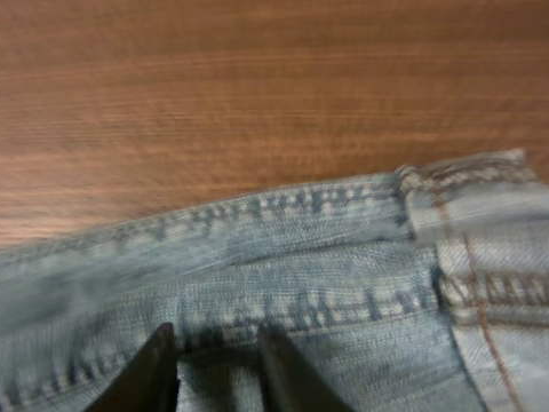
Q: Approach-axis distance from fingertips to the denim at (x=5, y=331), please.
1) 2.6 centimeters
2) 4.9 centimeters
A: 1) 2.6 centimeters
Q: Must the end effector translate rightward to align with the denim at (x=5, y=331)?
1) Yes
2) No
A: 2) No
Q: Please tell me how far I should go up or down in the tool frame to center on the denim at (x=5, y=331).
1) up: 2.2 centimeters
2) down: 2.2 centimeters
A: 2) down: 2.2 centimeters
